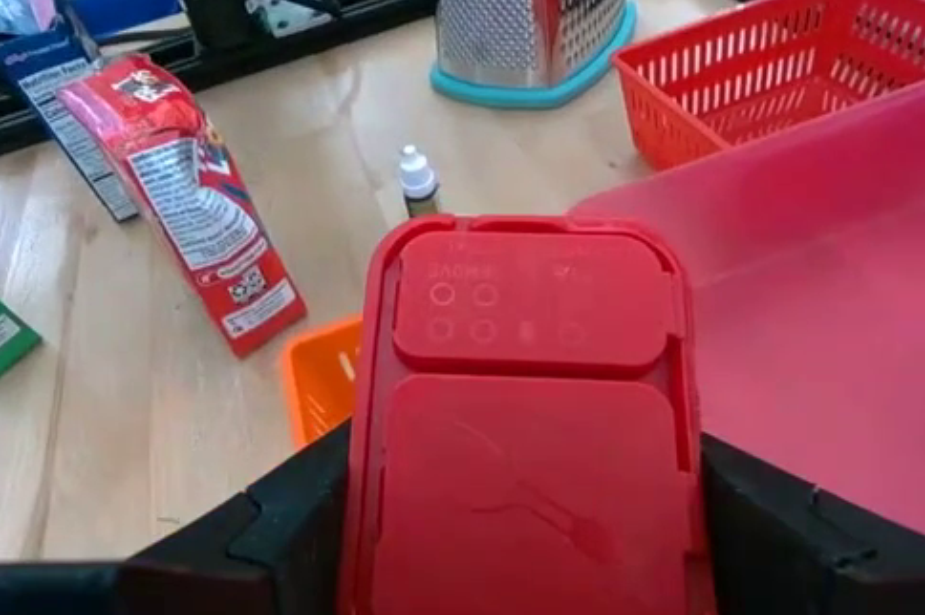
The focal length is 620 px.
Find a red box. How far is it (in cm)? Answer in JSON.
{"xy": [528, 444], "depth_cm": 8.1}
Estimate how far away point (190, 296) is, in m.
0.343
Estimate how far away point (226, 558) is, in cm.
5.9
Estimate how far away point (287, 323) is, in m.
0.309
